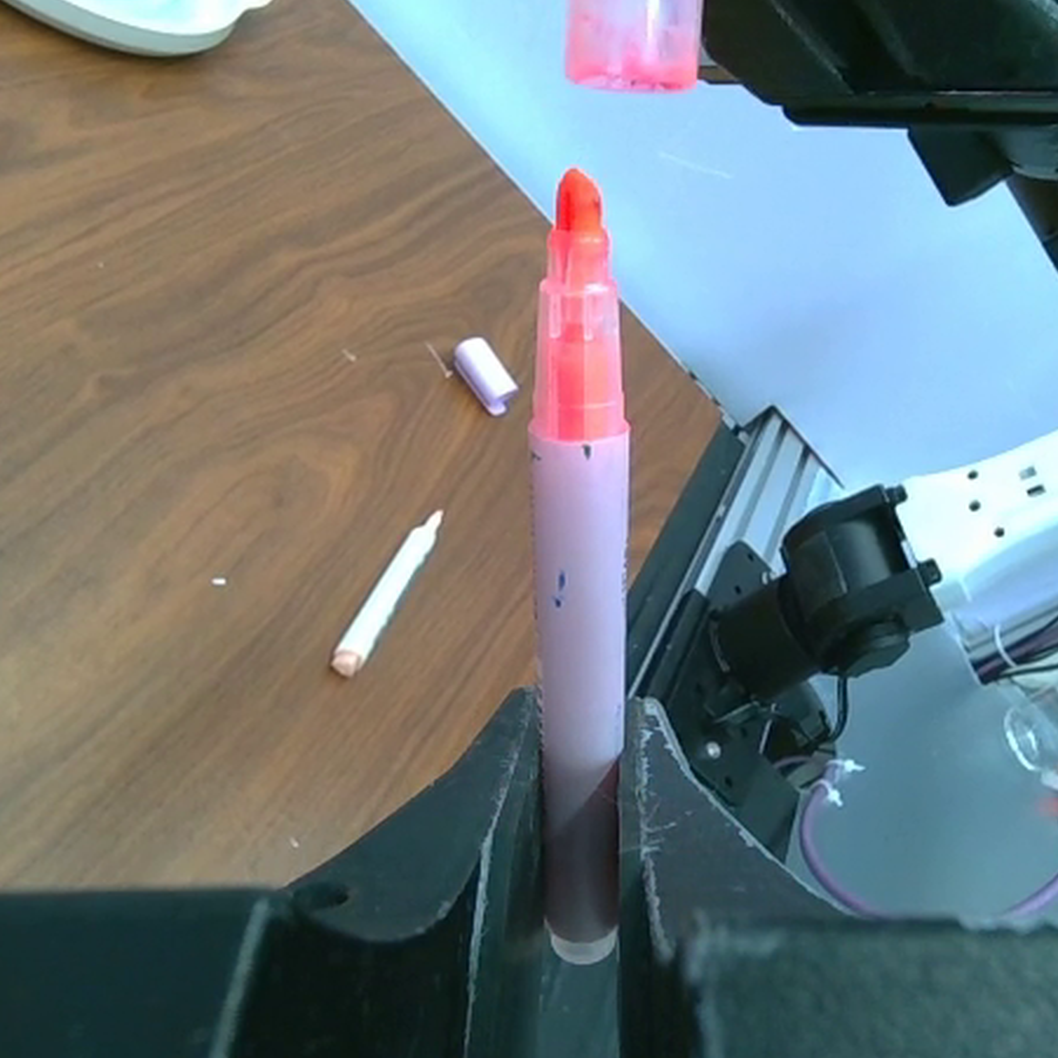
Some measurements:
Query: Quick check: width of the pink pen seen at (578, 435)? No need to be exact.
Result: ~1cm
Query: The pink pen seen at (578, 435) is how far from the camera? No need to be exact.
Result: ~10cm
